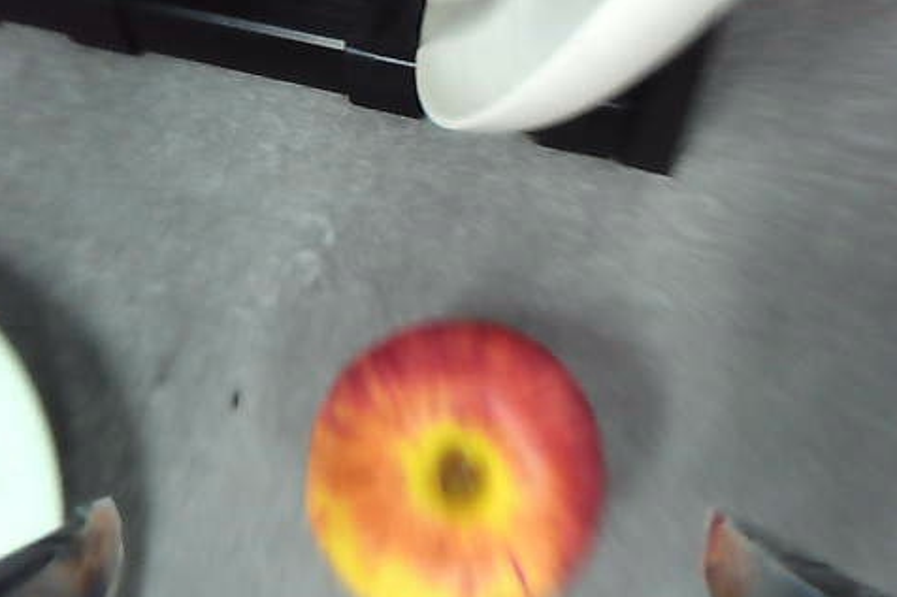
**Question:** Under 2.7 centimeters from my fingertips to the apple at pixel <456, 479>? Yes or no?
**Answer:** no

